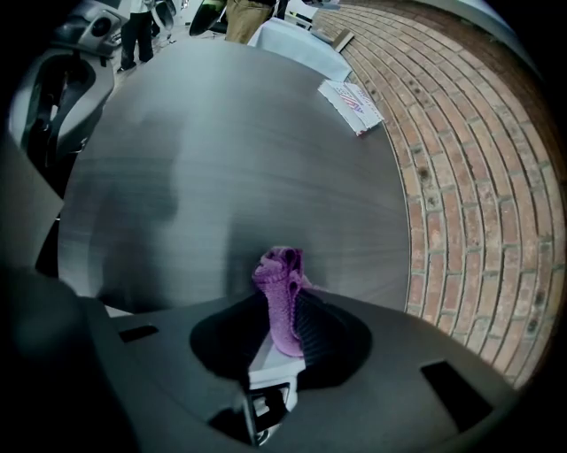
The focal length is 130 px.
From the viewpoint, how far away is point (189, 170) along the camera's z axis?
0.450ft

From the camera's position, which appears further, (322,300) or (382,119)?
(382,119)

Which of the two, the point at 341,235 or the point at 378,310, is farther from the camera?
the point at 341,235

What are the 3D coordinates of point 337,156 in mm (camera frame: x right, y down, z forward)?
(114, -137, 243)

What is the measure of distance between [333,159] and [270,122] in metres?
0.134

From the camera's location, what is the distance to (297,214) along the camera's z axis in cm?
18.6

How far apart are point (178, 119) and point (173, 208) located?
138mm

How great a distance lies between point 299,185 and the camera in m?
0.195

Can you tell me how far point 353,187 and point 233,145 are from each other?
23.2 cm

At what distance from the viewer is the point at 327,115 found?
0.840 feet

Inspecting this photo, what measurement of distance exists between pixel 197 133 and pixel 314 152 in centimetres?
18.8

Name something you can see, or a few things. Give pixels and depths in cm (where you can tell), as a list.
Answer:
- cloth (283,305): 9.2 cm
- stove (265,361)

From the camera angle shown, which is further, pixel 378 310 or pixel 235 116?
pixel 235 116

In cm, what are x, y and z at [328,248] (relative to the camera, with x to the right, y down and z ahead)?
(7.2, 3.8, 20.0)

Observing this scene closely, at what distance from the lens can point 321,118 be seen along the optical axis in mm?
244

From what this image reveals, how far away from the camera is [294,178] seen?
7.60 inches

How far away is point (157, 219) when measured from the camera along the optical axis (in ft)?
0.385

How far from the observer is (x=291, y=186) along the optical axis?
18.9cm
